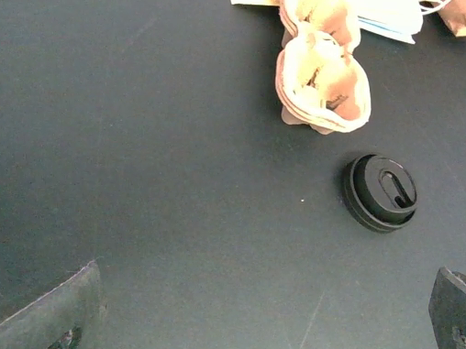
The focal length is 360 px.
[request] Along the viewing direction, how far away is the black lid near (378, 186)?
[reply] 37.0 centimetres
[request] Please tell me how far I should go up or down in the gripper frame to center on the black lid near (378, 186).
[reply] Down: 10.8 centimetres
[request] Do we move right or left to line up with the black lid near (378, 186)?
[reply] Right
